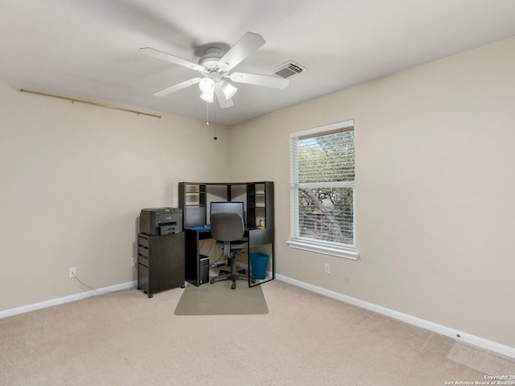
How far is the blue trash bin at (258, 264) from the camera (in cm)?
397.7
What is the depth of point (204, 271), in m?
3.803
